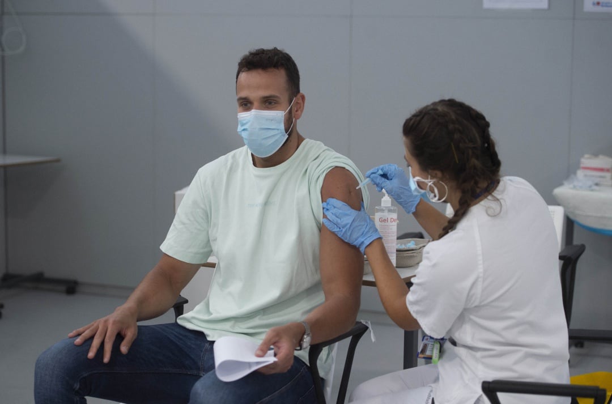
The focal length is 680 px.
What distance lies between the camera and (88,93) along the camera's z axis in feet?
13.7

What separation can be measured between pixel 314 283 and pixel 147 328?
0.46m

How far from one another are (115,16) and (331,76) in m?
1.38

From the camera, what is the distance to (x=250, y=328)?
1790mm

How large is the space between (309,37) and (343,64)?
0.79 ft

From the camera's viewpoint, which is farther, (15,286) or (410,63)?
(15,286)

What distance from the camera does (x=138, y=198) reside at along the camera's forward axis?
418 cm

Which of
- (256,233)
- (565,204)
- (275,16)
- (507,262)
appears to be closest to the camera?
(507,262)

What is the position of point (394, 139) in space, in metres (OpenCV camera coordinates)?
(0.48, -0.34, 3.71)

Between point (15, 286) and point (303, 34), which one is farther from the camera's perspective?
point (15, 286)

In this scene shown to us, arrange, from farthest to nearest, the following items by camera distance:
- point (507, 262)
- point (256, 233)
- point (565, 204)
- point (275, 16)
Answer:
1. point (275, 16)
2. point (565, 204)
3. point (256, 233)
4. point (507, 262)

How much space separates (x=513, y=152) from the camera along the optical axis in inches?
140

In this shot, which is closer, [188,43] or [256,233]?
[256,233]

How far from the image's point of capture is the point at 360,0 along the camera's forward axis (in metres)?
3.64

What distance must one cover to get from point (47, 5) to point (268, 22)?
1452 millimetres

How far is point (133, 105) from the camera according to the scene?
410 cm

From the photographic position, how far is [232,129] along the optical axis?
394 cm

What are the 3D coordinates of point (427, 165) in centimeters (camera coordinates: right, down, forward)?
(27, -8, 149)

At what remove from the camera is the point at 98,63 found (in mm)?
4125

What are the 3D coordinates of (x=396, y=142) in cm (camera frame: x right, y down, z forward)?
(49, -32, 372)

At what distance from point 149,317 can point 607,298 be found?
260cm

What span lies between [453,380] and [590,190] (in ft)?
6.69

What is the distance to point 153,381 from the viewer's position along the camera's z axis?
1.72m
